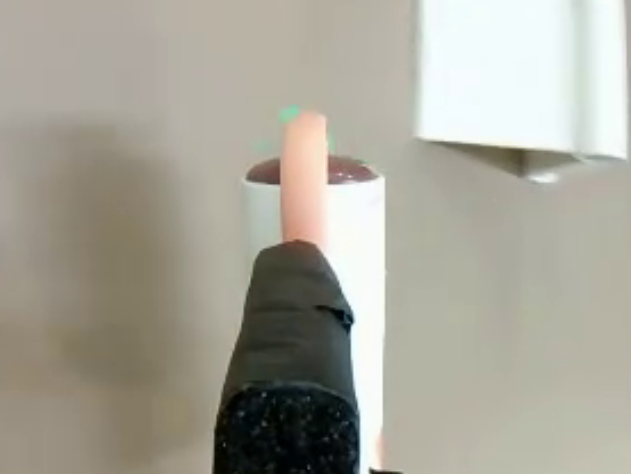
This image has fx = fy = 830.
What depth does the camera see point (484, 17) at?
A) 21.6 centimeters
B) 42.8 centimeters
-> B)
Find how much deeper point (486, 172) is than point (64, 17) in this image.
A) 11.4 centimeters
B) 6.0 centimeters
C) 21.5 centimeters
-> C)
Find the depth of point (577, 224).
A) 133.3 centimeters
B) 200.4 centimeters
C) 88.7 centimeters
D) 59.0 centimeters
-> D)
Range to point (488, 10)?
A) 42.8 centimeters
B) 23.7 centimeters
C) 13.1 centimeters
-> A)
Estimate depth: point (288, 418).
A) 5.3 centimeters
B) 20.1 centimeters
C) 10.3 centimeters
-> C)
